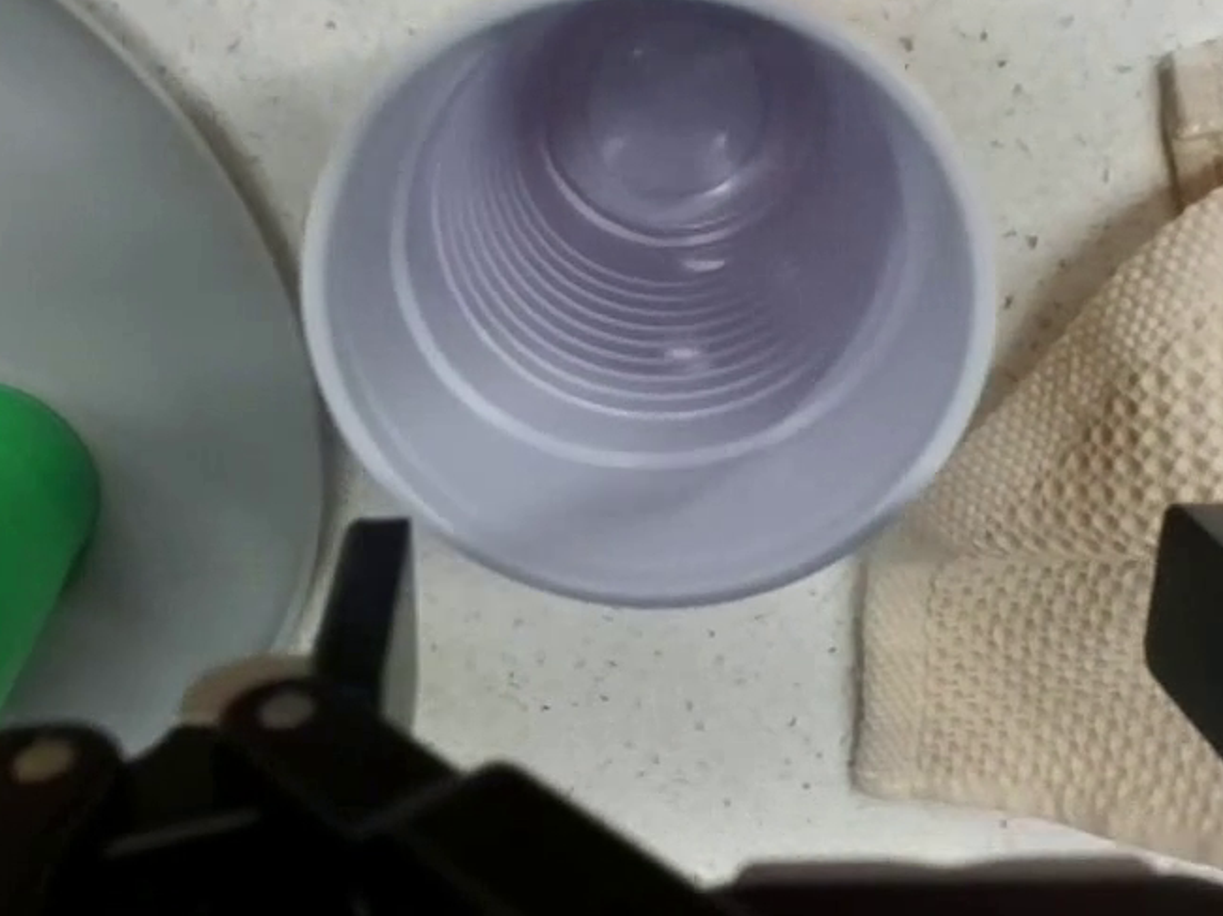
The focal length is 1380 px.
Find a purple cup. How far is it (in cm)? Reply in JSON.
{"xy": [651, 264], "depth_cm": 28.1}
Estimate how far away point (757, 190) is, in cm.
27.6
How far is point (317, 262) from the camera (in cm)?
18.4
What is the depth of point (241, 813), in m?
0.11
